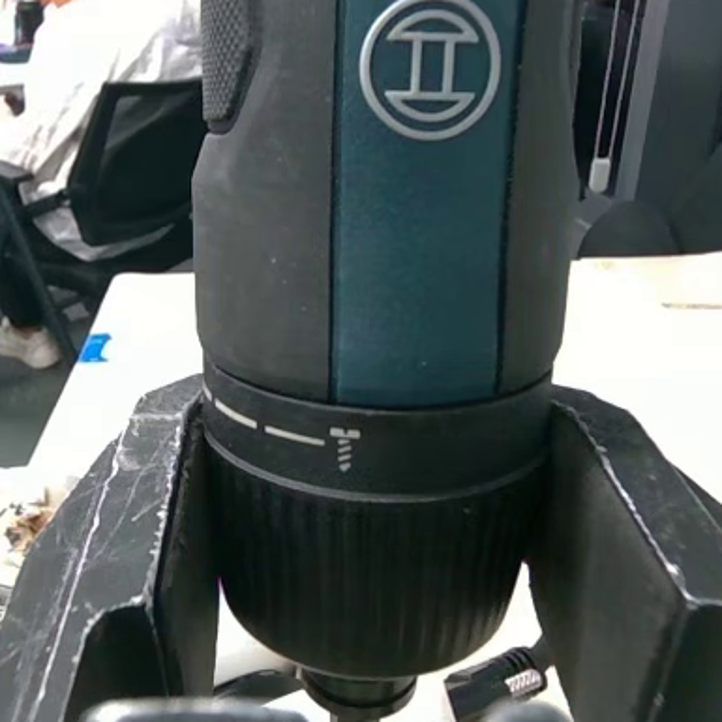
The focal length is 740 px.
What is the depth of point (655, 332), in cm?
51.0
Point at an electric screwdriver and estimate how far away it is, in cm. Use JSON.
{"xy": [383, 177], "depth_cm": 6.5}
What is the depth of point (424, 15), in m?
0.062
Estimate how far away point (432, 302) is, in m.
0.067
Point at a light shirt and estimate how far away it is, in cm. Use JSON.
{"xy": [130, 30], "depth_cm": 144.6}
